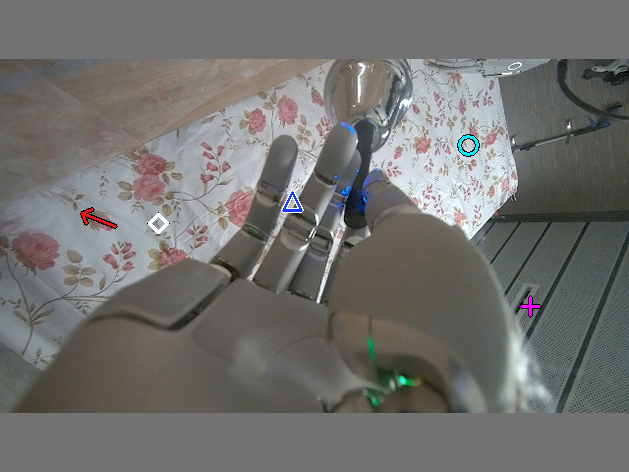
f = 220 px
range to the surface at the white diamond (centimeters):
50.9
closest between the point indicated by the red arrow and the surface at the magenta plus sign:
point indicated by the red arrow
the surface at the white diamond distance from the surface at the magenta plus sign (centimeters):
193.4
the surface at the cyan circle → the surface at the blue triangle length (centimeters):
84.6
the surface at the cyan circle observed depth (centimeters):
95.9
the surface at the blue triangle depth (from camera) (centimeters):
65.3
